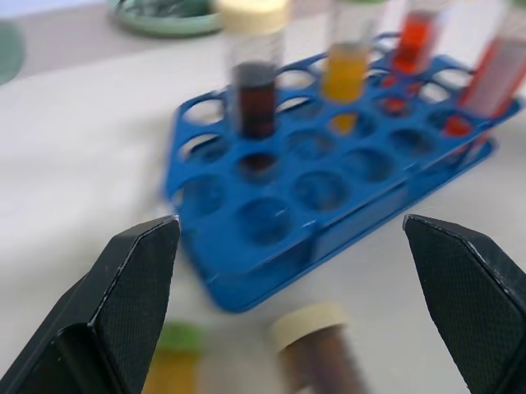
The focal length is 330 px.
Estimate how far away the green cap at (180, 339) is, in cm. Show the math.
Real size ≈ 1.4 cm
Edge pixels: (179, 351), (182, 322)
Apparent size = √((182 − 179)² + (351 − 322)²) = 29 px
Depth = focal length × real size / apparent size = 330 × 1.4 / 29 = 15.9 cm
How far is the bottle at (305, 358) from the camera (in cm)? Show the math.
Real size ≈ 3.1 cm
Edge pixels: (282, 365), (346, 347)
Apparent size = √((346 − 282)² + (365 − 347)²) = 66 px
Depth = focal length × real size / apparent size = 330 × 3.1 / 66 = 15.5 cm
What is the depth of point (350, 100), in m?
0.225
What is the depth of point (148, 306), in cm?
7.6
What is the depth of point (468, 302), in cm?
7.1
